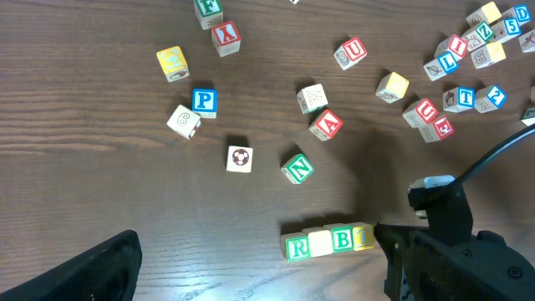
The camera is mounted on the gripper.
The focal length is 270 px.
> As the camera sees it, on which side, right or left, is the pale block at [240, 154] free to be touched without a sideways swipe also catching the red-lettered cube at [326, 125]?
Left
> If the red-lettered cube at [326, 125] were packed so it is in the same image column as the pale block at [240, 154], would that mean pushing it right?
No
